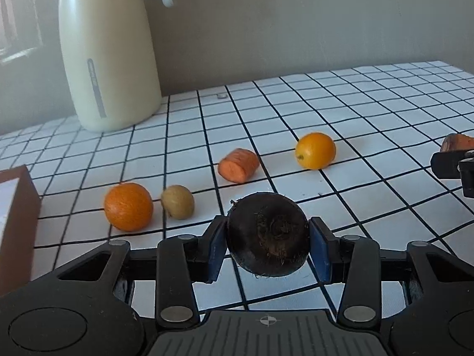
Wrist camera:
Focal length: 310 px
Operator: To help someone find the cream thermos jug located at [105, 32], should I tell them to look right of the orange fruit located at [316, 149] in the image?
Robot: no
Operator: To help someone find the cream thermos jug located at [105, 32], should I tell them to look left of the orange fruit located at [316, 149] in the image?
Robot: yes
